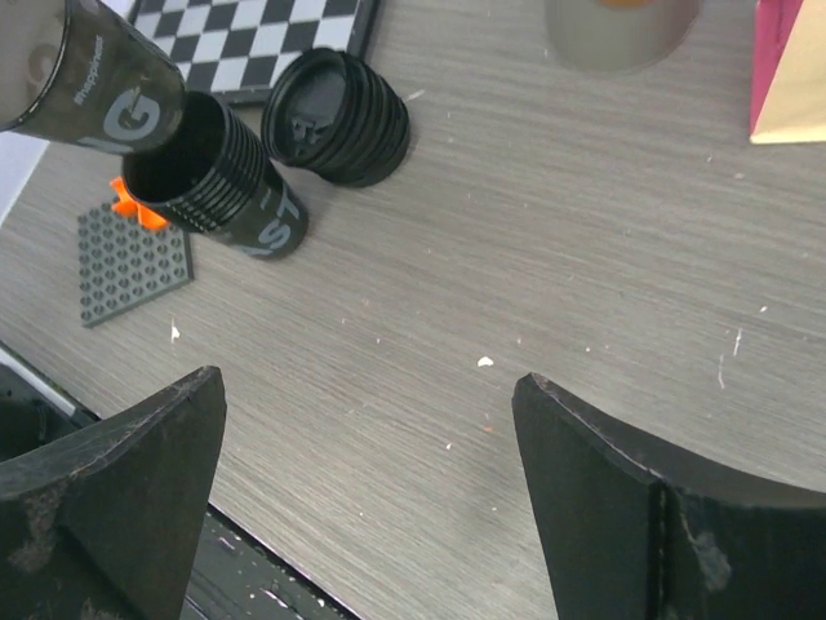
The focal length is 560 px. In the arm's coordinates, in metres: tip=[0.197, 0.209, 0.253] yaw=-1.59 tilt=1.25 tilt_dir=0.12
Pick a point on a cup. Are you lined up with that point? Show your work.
Cup: at (57, 74)
Where the gripper would land, going straight down: (514, 465)
Gap right in the image ≈ -0.146 m
Gap up in the image ≈ 0.150 m
Image right, in the arm's axes = (cos(yaw), sin(yaw)) = (cos(-1.59), sin(-1.59)) = (-0.019, -1.000)
Image up, in the arm's axes = (-sin(yaw), cos(yaw)) = (1.000, -0.019)
Move = gap right × image right + gap up × image up = -0.146 × (-0.019, -1.000) + 0.150 × (1.000, -0.019) = (0.153, 0.143) m
New position = tip + move = (0.197, 0.209) + (0.153, 0.143) = (0.350, 0.352) m
Distance to move = √(0.153² + 0.143²) = 0.209 m
Lined up (within 0.02 m)? 0.209 ≥ 0.02, so no
